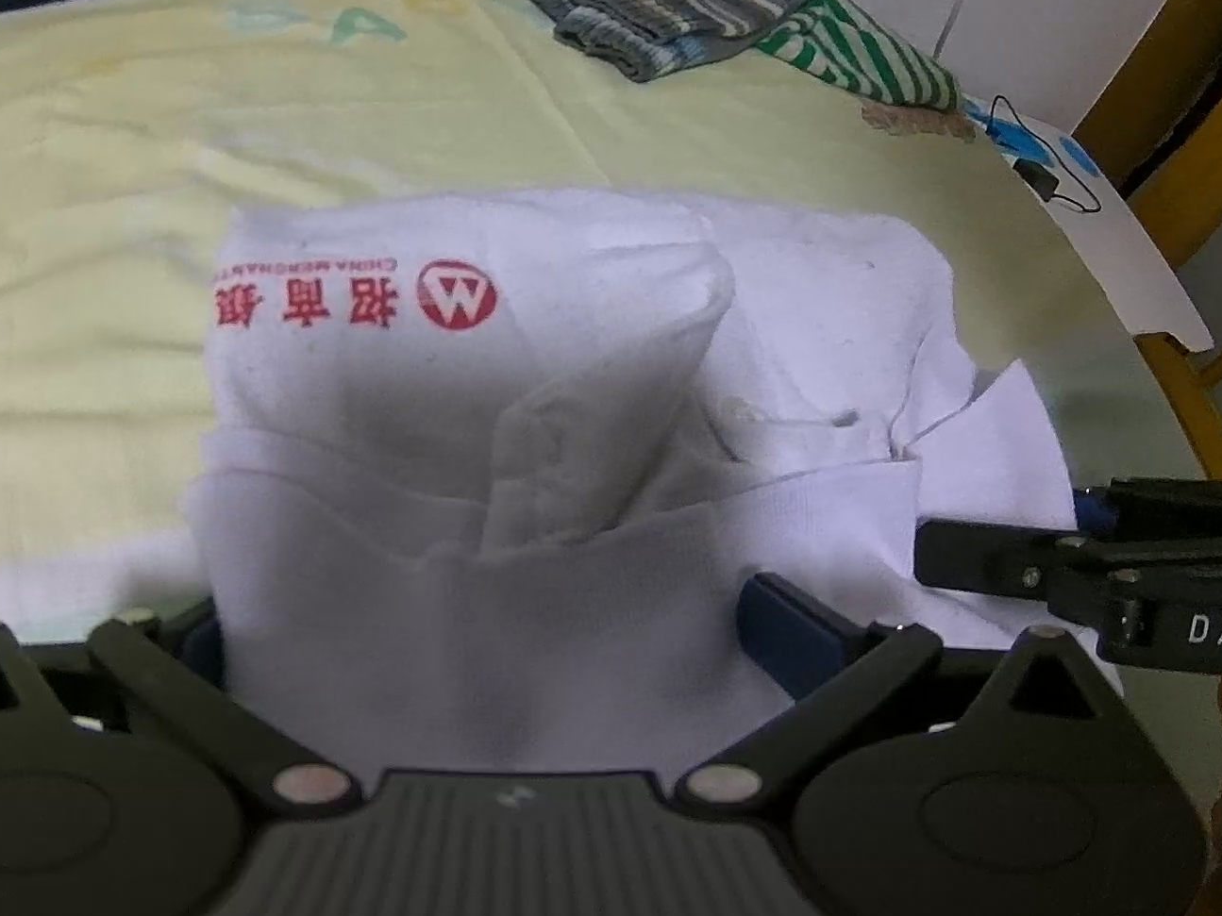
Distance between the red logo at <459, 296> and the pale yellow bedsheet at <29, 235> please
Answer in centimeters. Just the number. 15.2
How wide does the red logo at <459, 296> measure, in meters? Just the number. 0.020
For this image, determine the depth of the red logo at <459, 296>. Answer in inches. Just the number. 6.5
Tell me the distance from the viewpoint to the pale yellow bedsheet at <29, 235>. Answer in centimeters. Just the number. 18.5
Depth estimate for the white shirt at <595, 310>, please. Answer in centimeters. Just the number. 16.7
